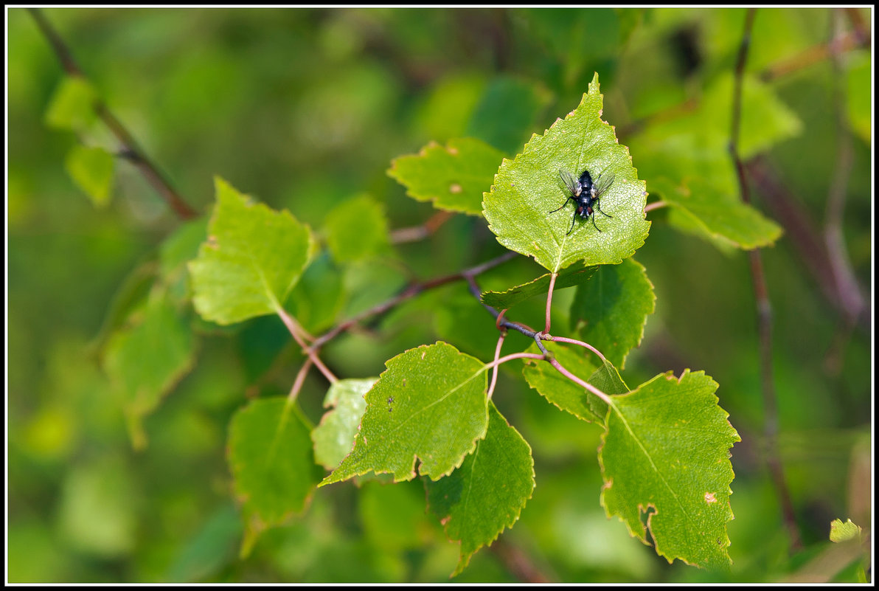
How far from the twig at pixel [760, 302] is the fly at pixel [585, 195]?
about 9.2cm
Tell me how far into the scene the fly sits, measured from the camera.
about 12.6cm
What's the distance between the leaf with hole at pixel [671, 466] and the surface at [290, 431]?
about 7.2cm
